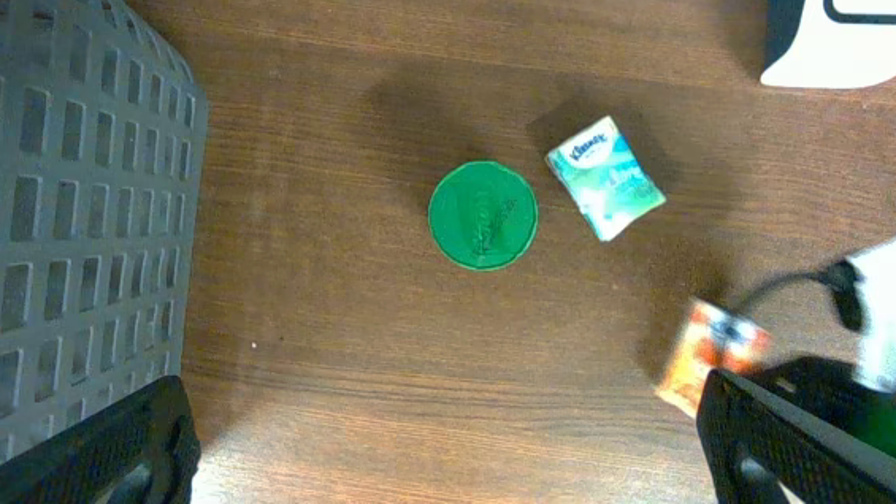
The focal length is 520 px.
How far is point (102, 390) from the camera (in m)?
0.289
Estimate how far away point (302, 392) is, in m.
0.395
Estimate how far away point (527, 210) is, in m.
0.309
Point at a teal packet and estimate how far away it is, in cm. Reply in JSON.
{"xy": [593, 164], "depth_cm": 36.1}
